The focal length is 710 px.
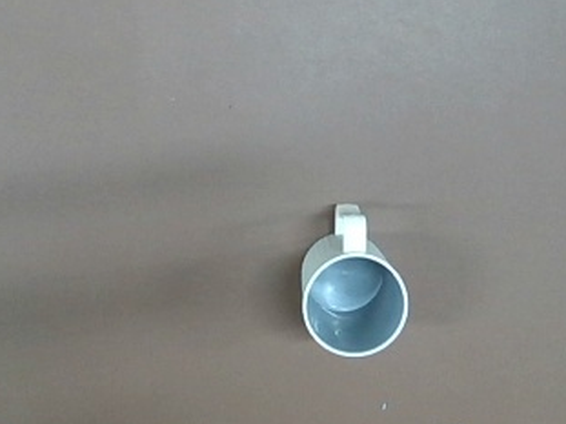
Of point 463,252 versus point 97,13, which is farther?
point 463,252

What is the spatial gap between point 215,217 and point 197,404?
180 millimetres

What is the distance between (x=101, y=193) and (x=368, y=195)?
0.780ft

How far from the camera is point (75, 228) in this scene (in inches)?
24.84

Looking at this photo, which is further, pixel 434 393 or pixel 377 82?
pixel 434 393

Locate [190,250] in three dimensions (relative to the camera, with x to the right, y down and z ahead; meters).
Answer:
(-0.084, 0.034, 0.635)

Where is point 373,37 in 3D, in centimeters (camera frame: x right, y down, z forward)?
(7.8, -15.0, 59.8)

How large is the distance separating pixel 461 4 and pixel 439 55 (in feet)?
0.15

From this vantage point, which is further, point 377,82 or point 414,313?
point 414,313

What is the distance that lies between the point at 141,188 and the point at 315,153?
158 millimetres

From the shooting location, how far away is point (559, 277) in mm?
641

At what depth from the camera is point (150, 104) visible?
609 millimetres

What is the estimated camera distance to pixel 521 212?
629 mm

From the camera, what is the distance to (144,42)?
23.57 inches

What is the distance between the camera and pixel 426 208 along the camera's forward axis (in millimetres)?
628

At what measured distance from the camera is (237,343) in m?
0.65

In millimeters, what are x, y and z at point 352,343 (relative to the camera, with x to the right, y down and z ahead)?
(57, 108, 587)

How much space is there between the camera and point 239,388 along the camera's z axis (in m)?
0.66

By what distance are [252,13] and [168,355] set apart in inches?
12.52

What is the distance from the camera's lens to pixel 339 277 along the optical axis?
24.95 inches

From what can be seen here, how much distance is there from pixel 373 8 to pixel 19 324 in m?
0.43
